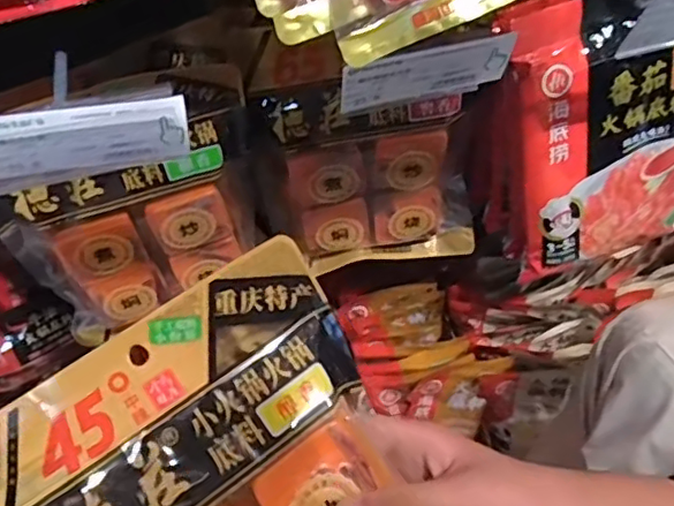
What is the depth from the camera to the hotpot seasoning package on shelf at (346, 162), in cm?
50.8
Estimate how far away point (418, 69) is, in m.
0.345
